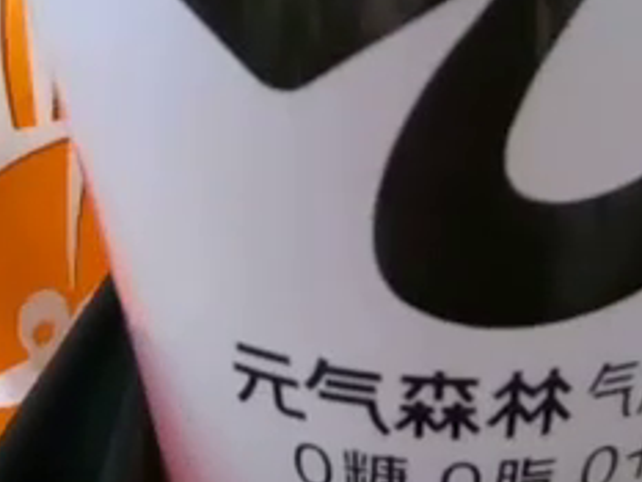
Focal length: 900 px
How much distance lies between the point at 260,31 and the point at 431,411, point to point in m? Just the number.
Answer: 0.029
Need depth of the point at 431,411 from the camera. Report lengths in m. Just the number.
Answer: 0.064
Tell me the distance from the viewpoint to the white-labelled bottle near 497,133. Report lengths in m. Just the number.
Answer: 0.052
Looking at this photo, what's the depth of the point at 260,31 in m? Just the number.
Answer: 0.050
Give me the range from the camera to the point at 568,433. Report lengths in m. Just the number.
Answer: 0.065
